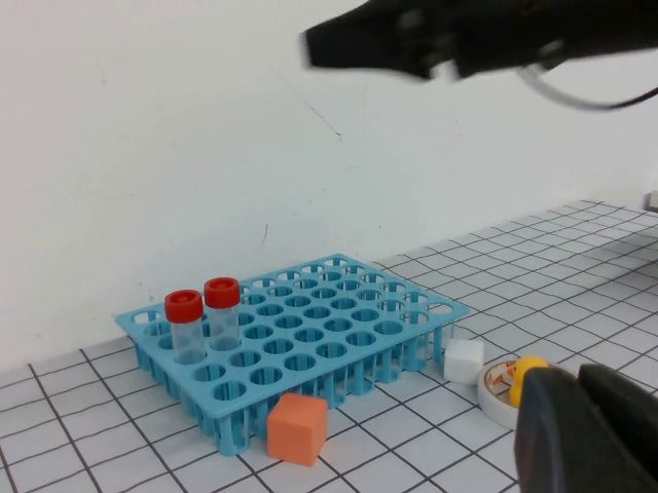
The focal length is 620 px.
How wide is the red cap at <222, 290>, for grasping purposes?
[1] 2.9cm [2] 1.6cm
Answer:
[1]
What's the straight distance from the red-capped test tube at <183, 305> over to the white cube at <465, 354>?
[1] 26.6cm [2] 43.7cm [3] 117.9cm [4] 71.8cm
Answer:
[1]
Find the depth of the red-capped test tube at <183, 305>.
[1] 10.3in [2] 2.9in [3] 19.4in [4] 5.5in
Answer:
[3]
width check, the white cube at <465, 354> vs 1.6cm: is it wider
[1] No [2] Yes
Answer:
[2]
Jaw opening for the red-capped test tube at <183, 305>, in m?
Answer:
0.024m
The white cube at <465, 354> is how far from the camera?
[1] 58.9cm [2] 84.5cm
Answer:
[1]
